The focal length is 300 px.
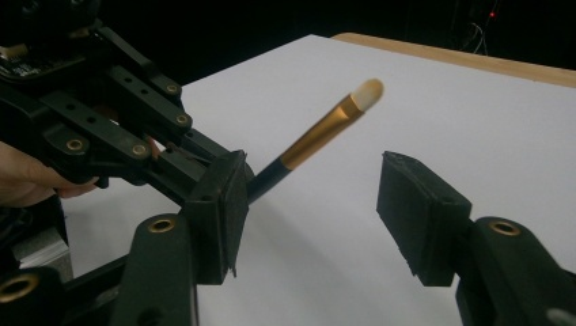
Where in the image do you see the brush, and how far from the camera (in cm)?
(319,136), 9.0 cm

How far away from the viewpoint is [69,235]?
261 millimetres

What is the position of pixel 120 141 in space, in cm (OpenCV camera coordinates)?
(-6.7, -0.8, 11.8)

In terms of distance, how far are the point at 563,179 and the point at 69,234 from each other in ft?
1.356

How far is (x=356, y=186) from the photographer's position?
0.255 m

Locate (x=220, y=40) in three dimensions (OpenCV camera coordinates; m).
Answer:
(-0.256, -0.472, 1.133)

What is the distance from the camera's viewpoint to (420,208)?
77 mm

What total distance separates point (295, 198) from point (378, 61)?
307 millimetres

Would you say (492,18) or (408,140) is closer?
(408,140)

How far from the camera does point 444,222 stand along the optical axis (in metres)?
0.072

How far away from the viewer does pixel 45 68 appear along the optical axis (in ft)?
0.399

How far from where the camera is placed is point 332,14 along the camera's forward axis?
1.437 meters

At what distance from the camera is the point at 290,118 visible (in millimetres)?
363

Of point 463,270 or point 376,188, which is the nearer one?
point 463,270

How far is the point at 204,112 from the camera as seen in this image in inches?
16.03

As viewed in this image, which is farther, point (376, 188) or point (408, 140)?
point (408, 140)

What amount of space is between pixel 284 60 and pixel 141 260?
506 millimetres

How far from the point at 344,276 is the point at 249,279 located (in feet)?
0.211
